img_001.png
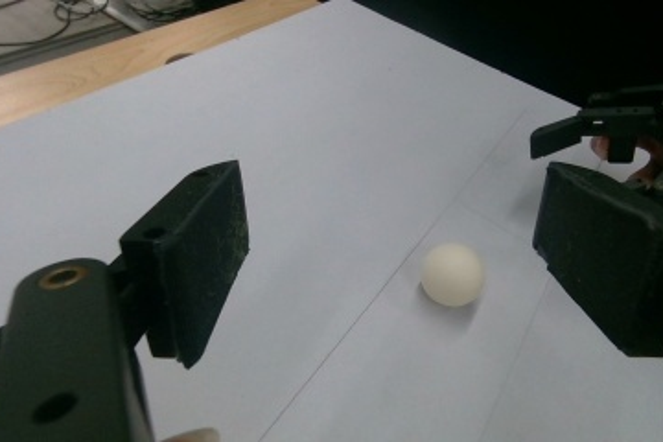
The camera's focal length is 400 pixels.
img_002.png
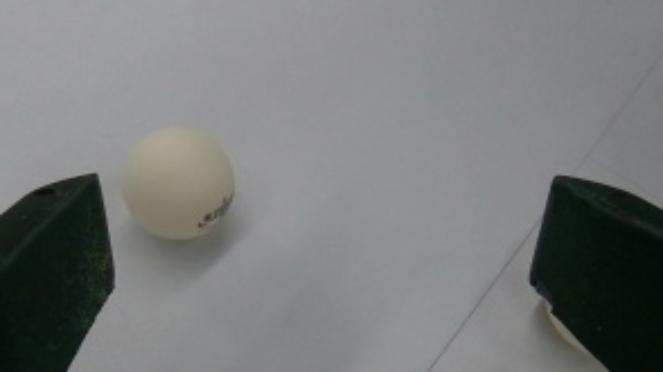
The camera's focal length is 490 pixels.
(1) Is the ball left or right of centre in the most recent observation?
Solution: left
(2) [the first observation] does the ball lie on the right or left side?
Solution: right
